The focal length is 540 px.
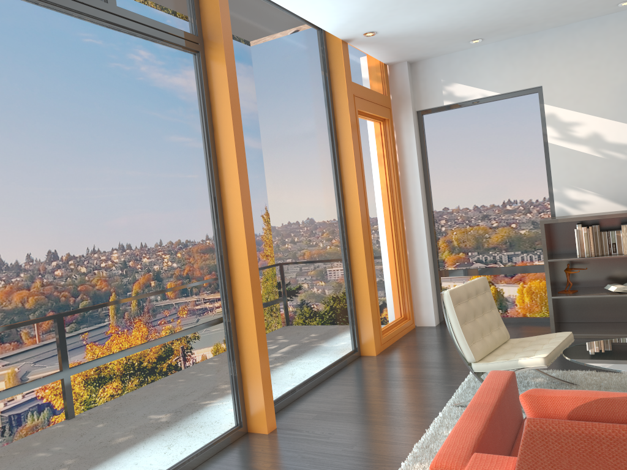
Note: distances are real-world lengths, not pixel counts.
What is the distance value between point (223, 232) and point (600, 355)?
95.9 inches

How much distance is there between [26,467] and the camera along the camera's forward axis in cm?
240

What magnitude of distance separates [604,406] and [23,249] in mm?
2371

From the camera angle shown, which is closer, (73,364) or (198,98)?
(73,364)

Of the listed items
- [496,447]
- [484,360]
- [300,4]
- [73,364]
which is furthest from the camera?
[300,4]

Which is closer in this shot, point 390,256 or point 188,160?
point 188,160

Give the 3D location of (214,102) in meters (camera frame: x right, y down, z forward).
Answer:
(-0.68, -0.87, 3.70)

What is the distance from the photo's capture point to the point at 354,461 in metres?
3.13

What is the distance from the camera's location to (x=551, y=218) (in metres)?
5.38

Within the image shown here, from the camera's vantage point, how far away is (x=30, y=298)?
98.0 inches

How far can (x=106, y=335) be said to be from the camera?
9.31 feet

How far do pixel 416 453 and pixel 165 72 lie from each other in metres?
2.73

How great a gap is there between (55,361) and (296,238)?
7.83 feet

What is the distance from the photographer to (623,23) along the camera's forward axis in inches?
214

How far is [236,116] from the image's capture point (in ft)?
12.1

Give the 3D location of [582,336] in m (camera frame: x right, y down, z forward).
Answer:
(2.57, 1.02, 5.18)

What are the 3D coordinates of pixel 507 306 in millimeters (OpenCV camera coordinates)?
(2222, 879, 6225)

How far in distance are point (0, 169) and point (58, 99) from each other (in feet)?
1.62

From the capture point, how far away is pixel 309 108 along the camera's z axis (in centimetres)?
504

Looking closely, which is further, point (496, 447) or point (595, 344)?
point (595, 344)

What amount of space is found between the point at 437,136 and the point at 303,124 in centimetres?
222

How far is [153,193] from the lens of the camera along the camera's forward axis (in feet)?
10.6

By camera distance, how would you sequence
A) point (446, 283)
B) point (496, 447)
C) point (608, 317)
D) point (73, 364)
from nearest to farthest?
point (496, 447), point (73, 364), point (608, 317), point (446, 283)
